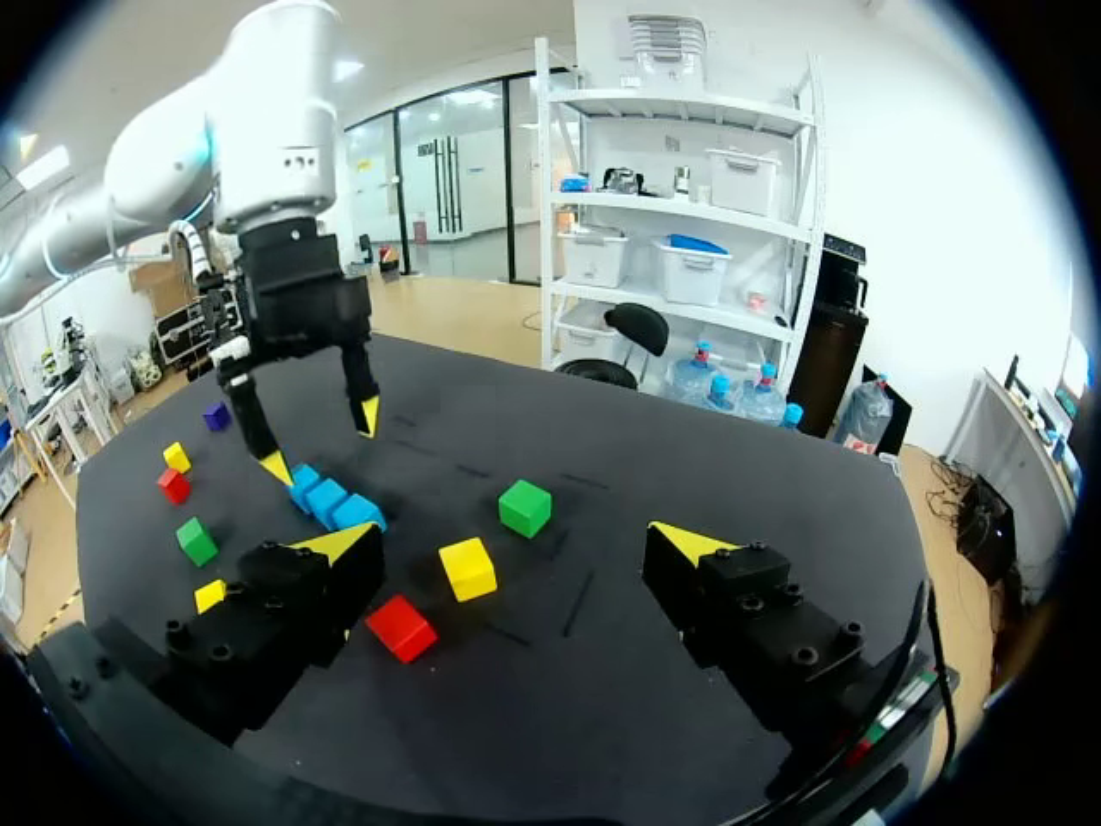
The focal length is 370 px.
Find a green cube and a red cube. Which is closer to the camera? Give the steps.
Green cube: pixel (525, 503), depth ≈ 26.9 cm
Red cube: pixel (396, 623), depth ≈ 18.1 cm
Comparison: 18.1 < 26.9
Closer to the camera: red cube
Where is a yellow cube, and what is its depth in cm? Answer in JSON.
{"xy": [468, 567], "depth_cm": 22.0}
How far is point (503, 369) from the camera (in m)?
0.51
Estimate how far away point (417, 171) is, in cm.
328.9
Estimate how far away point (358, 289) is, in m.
0.19
